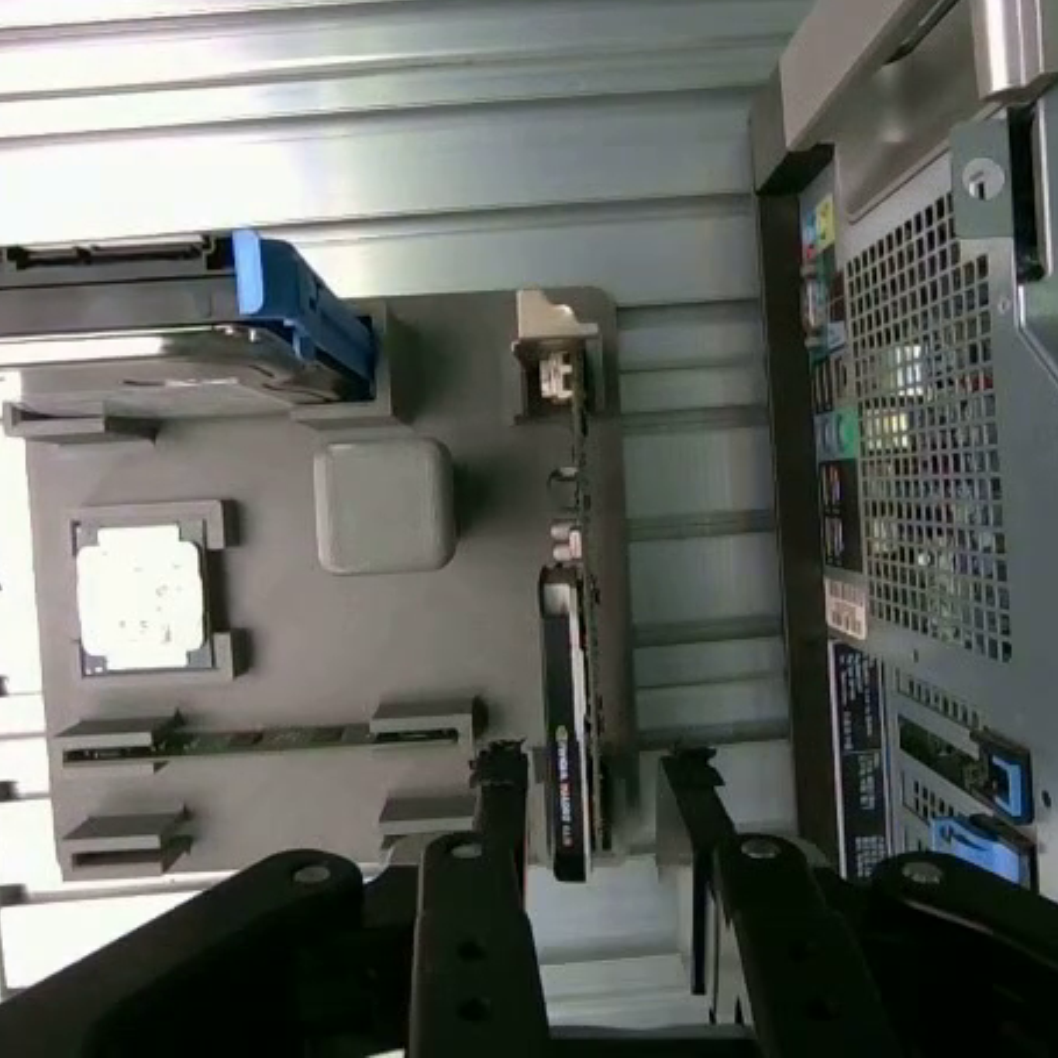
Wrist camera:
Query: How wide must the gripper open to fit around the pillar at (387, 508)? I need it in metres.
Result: 0.030 metres
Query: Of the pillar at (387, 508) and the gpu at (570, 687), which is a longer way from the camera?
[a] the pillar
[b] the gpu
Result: b
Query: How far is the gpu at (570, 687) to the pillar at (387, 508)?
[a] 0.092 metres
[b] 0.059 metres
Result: a
